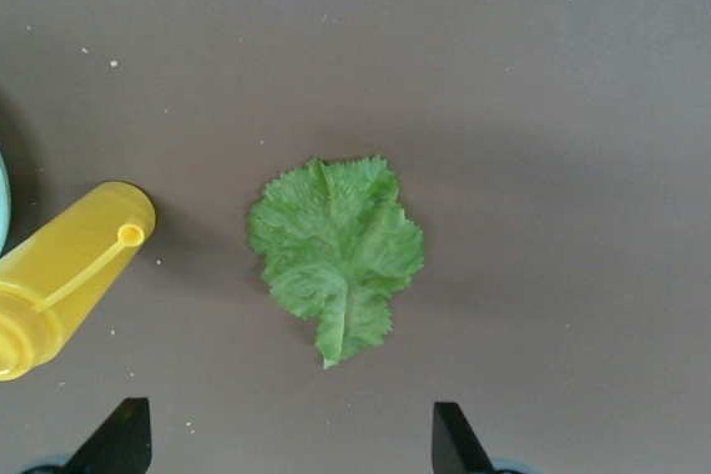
How far is it, along the gripper's heading, from the fingertips to the bottle near <13, 318>?
=> 3.0cm ahead.
What's the image-vertical offset of the bottle near <13, 318> from the gripper's line in the wrist camera?
=> 2.4cm up in the wrist view.
What two moves in the plane normal to the approach direction would put the TCP in line with the leaf near <339, 246>?
=> 2.1cm to the right and 3.3cm up in the gripper's own frame.
can u tell if the bottle near <13, 318> is left or right of gripper
=> Confirmed: left.
What advance is still needed to bring the fingertips level with the leaf near <339, 246>?
=> 17.5cm forward.
